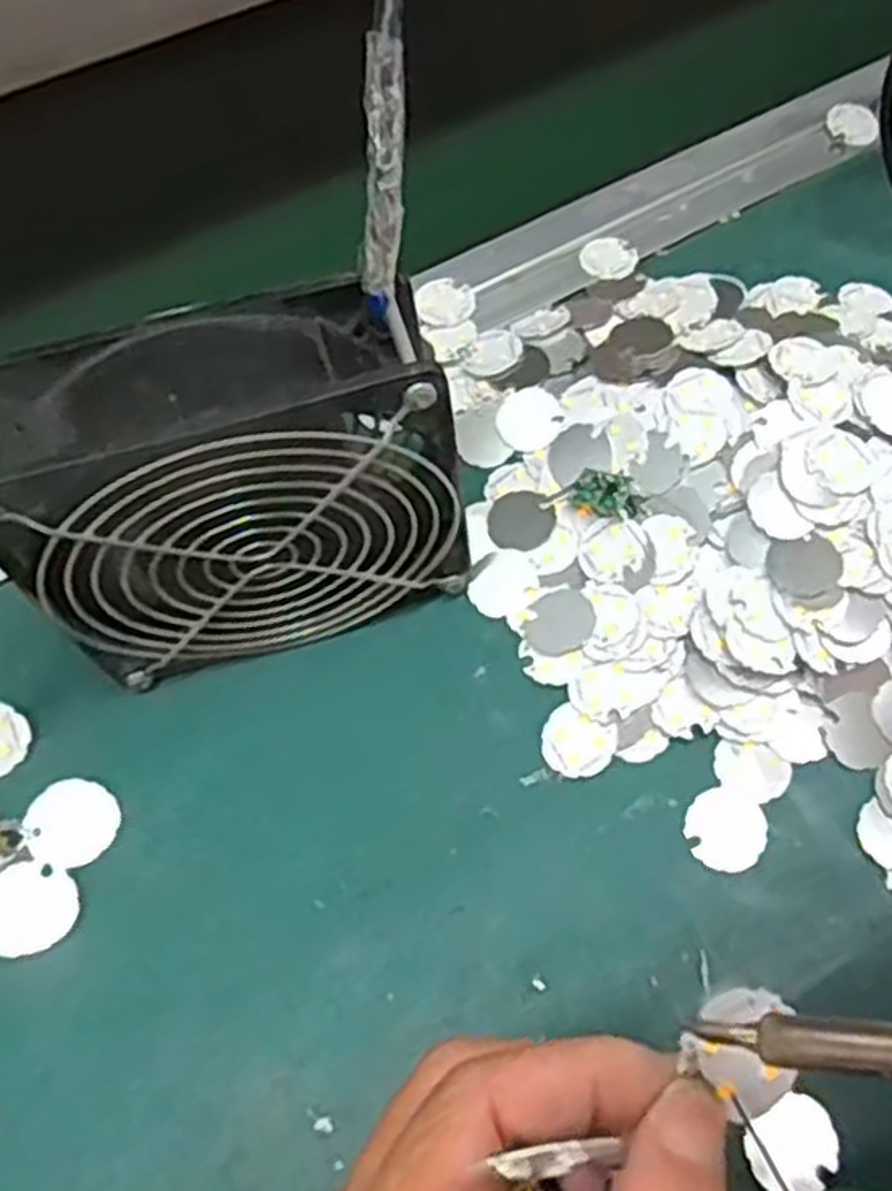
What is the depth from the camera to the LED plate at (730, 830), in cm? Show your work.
Edge pixels: (726, 786), (726, 874)
Actual size parallel to the image plane ≈ 2.7 cm
Size in the image = 874 - 786 = 88 px
Focal length ≈ 1010 px
Depth = focal length × actual size / size in the image = 1010 × 2.7 / 88 = 31.0 cm
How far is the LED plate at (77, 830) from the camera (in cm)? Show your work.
Edge pixels: (20, 822), (122, 822)
Actual size parallel to the image plane ≈ 3.1 cm
Size in the image = 122 - 20 = 102 px
Depth = focal length × actual size / size in the image = 1010 × 3.1 / 102 = 30.7 cm
